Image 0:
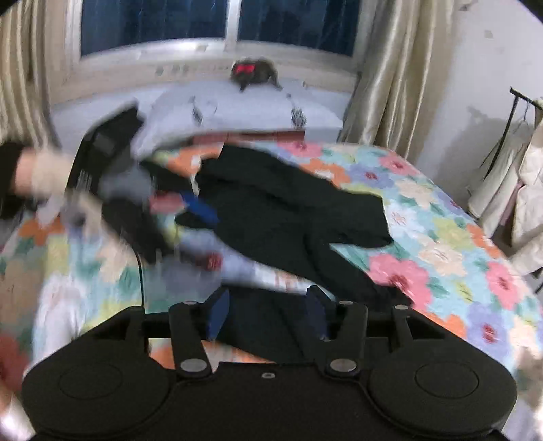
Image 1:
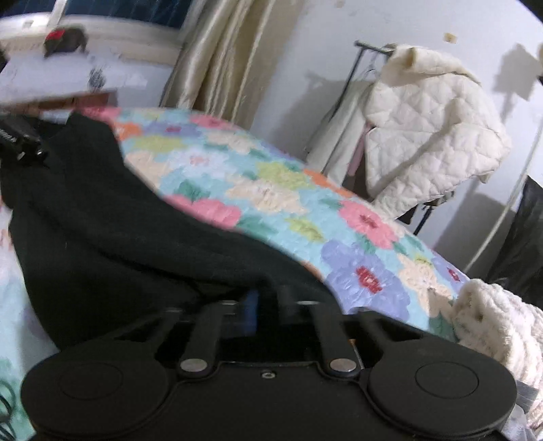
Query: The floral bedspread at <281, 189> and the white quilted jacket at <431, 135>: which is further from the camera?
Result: The white quilted jacket
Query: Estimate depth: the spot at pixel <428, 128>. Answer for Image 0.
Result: 1189 mm
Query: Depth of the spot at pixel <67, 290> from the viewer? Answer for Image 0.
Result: 335 mm
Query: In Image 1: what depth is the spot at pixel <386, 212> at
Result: 740 mm
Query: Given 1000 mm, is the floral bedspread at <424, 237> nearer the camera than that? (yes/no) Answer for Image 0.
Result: Yes
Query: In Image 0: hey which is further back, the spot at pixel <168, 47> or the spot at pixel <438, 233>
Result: The spot at pixel <168, 47>
